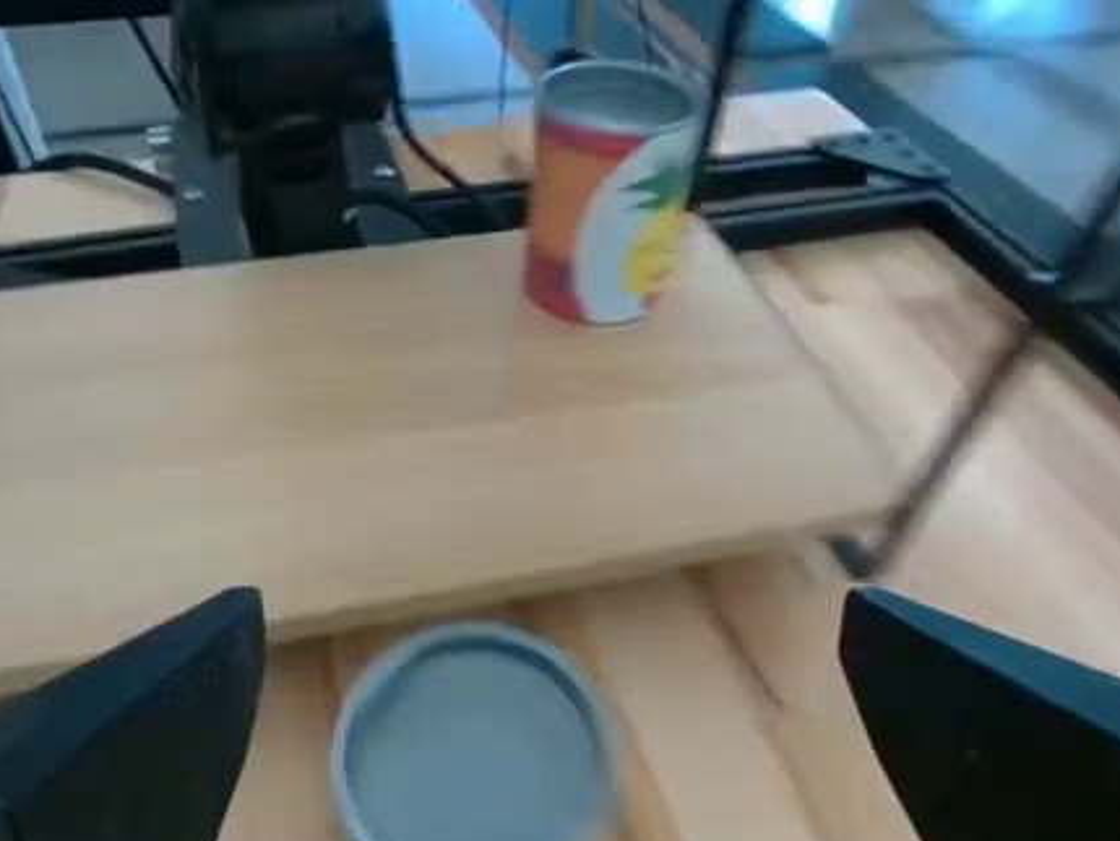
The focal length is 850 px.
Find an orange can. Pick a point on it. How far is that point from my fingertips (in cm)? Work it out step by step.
Where the fingertips would meet: at (567, 619), depth ≈ 10.9 cm
Orange can: at (610, 188), depth ≈ 30.7 cm
Ahead = object depth - fingertip depth = 30.7 - 10.9 = 19.8 cm
Right of the fingertips ≈ 3.5 cm
Down from the fingertips ≈ -12.3 cm
Total distance = sqrt(ahead^2 + right^2 + down^2) = sqrt(19.8^2 + 3.5^2 + (-12.3)^2) = 23.6 cm
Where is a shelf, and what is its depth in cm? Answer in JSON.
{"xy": [285, 443], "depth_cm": 29.9}
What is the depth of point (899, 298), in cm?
45.0
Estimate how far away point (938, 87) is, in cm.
265.0
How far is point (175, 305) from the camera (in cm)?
35.0
